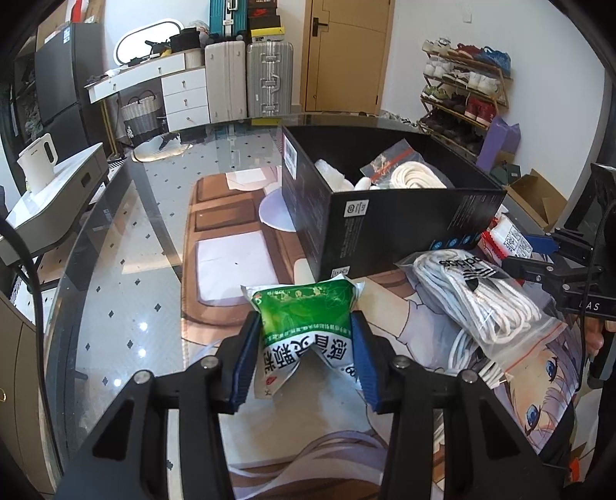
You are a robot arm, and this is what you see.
How much more distant from the viewpoint is the spot at <138, 305> than the spot at <337, 196> in cm?
=> 3.2
Which has the lower depth value, the spot at <387, 366> or the spot at <280, 187>?
=> spot at <387, 366>
what is distance of the spot at <415, 239> to the camera
Report lengths in cm.
=> 15.5
What is the distance between the spot at <337, 196> and the spot at <415, 239>, measured point to point in cm?
=> 7.9
